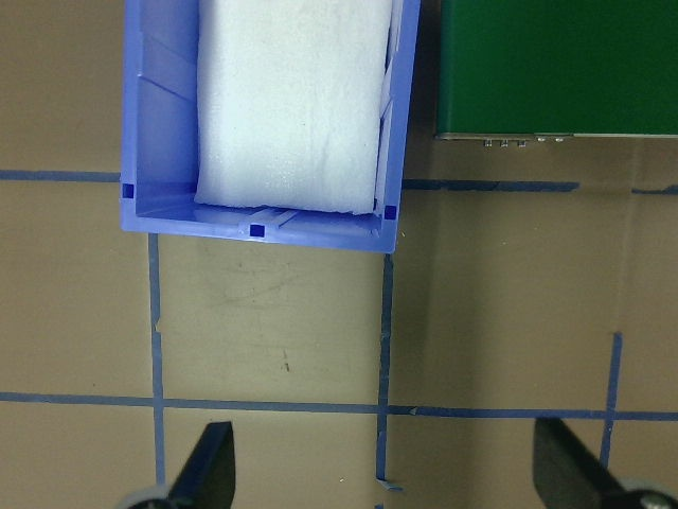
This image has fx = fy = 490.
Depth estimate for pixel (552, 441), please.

approx. 13 centimetres

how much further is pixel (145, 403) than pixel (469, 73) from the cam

approx. 13 centimetres

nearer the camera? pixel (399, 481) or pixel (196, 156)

pixel (196, 156)

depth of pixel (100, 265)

approx. 51 centimetres

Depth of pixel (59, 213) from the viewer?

approx. 50 centimetres

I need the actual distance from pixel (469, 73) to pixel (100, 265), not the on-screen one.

approx. 40 centimetres

